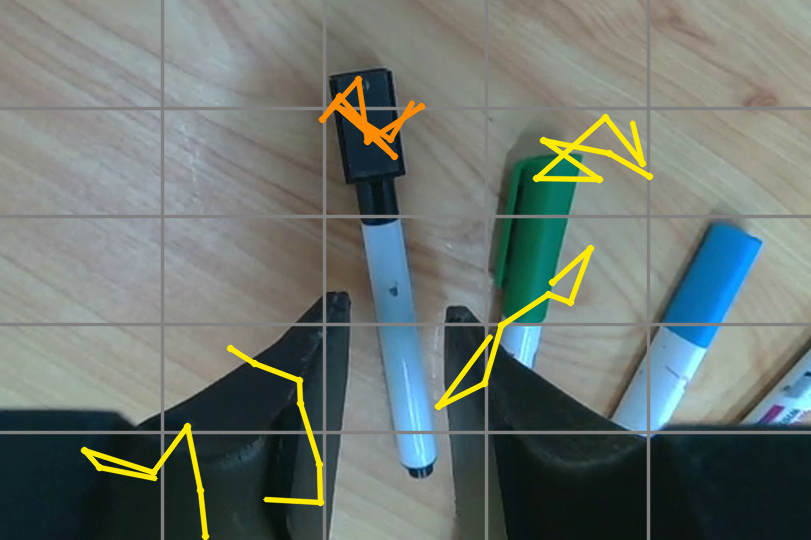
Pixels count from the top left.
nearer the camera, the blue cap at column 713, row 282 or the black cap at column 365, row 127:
The black cap
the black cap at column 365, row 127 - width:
1.3 cm
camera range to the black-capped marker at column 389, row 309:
14.9 cm
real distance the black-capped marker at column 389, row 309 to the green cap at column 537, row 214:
4.1 cm
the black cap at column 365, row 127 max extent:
3.3 cm
